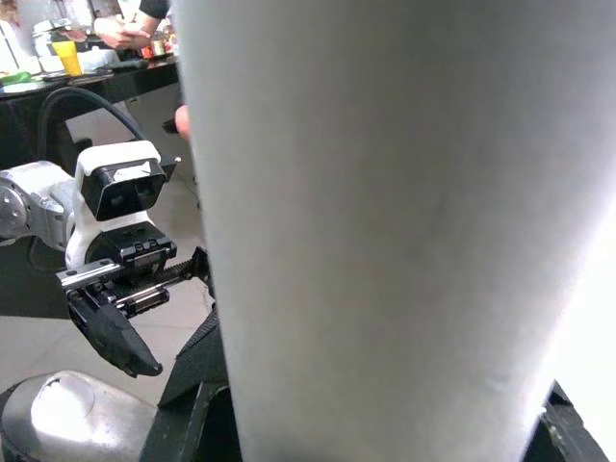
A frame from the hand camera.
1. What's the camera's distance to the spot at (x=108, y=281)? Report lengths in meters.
That's 0.235 m.
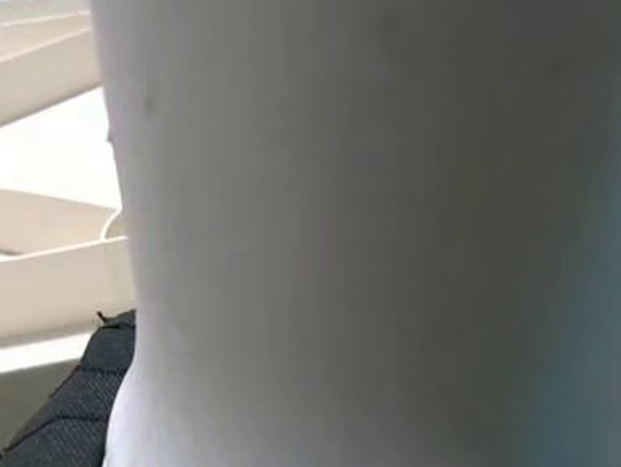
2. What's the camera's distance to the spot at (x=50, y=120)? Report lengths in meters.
That's 0.313 m.
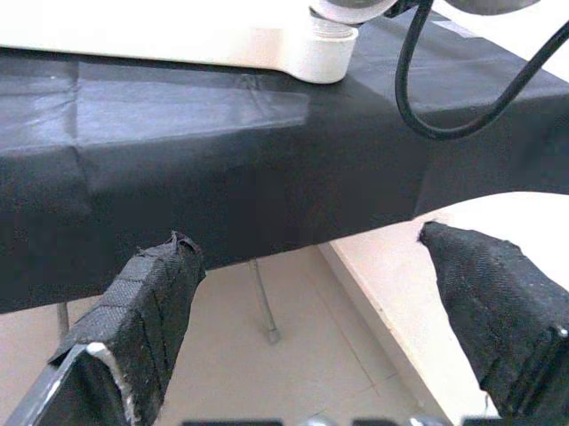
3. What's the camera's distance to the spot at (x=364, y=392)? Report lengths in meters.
That's 0.846 m.
